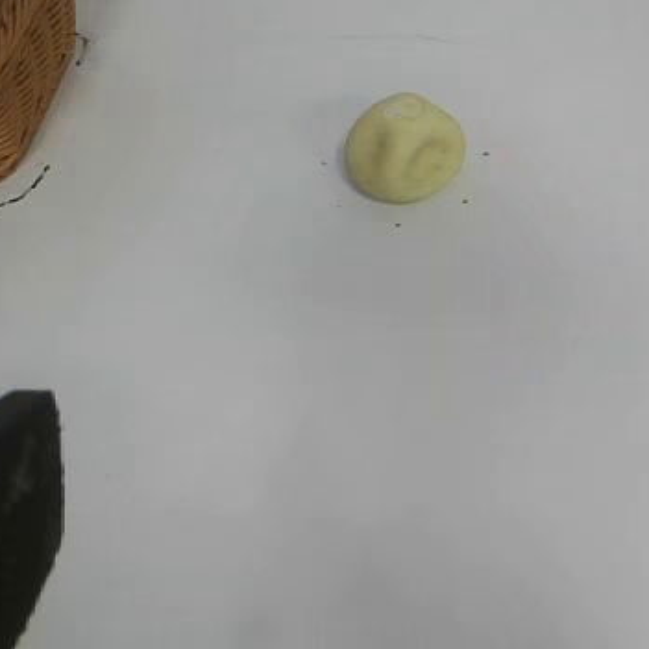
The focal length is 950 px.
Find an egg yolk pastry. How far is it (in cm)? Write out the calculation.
Position in the image: (407, 150)
Endpoints: (362, 193), (446, 109)
Span in the image = sqrt((446 - 362)^2 + (193 - 109)^2) = 119 px
True span: about 6.1 cm
Depth = focal length * true span / span in the image = 950 * 6.1 / 119 = 48.7 cm
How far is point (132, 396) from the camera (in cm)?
41.5
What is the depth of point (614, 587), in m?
0.351
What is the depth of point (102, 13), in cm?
61.3
